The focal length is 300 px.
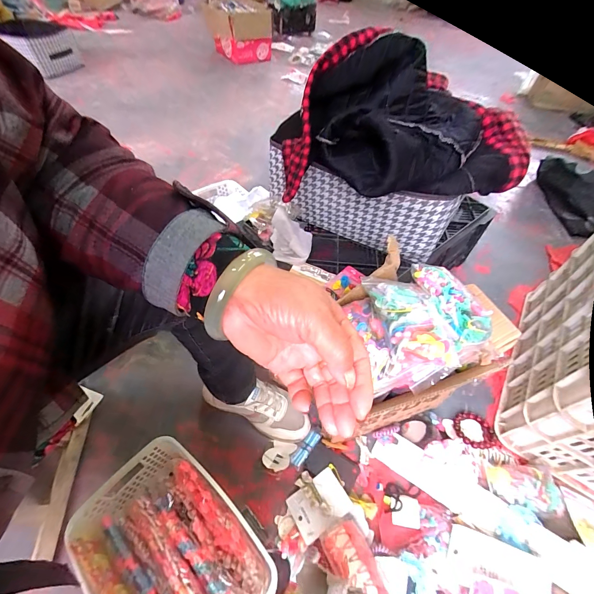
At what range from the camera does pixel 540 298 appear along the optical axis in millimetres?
787

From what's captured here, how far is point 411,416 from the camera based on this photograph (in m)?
0.649

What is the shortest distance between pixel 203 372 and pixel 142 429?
246 mm

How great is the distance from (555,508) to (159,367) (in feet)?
2.740

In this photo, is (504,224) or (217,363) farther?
(504,224)

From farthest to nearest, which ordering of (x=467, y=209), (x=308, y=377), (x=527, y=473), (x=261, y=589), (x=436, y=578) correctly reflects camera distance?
(x=467, y=209)
(x=527, y=473)
(x=436, y=578)
(x=261, y=589)
(x=308, y=377)

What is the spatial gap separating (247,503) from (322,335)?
52.5 centimetres

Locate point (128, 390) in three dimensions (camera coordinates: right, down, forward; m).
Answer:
(-0.378, 0.208, 0.680)

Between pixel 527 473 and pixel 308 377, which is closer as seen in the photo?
pixel 308 377

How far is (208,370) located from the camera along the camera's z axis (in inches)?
19.85

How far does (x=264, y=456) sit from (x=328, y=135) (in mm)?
599

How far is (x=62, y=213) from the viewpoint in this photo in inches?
9.08

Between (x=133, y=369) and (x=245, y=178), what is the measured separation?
888 millimetres

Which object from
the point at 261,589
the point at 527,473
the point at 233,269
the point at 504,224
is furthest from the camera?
the point at 504,224

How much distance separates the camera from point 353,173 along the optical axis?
0.515 m

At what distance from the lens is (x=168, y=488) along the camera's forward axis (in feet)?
1.652

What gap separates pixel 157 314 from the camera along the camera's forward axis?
34.7 cm

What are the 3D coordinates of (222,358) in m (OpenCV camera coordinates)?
(-0.115, 0.094, 0.465)

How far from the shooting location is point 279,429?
0.605 m

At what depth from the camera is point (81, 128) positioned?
0.820 ft

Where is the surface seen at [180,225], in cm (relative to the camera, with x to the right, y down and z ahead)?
(-8.2, -5.0, 21.4)

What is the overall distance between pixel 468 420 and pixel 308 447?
35.2cm
